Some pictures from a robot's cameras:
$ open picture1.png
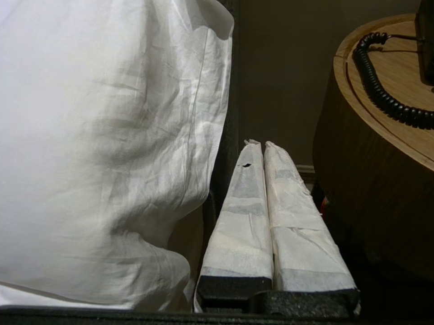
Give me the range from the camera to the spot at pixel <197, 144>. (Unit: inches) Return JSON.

{"answer_in": 12.0}

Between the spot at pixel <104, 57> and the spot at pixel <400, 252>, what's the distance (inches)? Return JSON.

{"answer_in": 14.4}

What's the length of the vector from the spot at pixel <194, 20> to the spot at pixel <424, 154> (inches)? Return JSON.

{"answer_in": 10.2}

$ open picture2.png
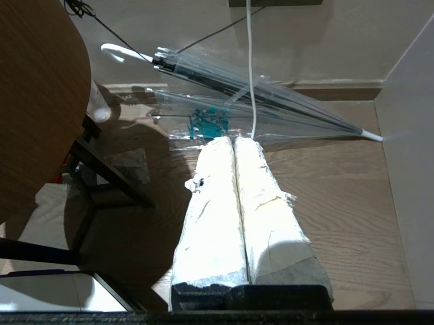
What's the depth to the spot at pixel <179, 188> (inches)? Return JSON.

{"answer_in": 29.6}

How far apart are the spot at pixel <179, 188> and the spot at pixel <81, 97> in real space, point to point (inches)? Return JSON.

{"answer_in": 17.7}

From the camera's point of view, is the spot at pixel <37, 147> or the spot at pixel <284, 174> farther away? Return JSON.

{"answer": "spot at pixel <284, 174>"}

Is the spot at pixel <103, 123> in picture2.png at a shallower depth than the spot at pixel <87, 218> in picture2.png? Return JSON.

{"answer": false}

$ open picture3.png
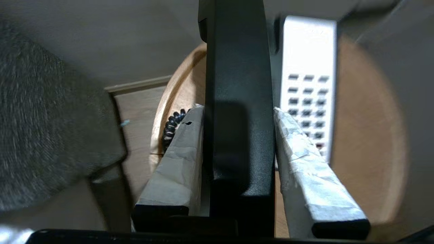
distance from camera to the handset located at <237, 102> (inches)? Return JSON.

{"answer_in": 4.0}

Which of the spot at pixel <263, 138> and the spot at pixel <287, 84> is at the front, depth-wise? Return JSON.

{"answer": "spot at pixel <263, 138>"}

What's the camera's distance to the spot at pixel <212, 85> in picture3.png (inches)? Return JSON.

{"answer_in": 4.1}

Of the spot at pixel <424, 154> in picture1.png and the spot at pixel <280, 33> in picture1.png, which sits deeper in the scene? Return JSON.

{"answer": "spot at pixel <280, 33> in picture1.png"}

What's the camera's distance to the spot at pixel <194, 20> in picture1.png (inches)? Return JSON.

{"answer_in": 11.9}

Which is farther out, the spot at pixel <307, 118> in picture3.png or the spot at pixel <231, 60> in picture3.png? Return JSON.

{"answer": "spot at pixel <307, 118> in picture3.png"}

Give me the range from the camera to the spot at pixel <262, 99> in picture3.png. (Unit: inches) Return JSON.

{"answer_in": 4.1}

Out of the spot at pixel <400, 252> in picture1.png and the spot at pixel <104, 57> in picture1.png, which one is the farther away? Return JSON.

{"answer": "spot at pixel <400, 252> in picture1.png"}

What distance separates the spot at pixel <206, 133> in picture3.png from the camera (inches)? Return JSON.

{"answer_in": 4.0}

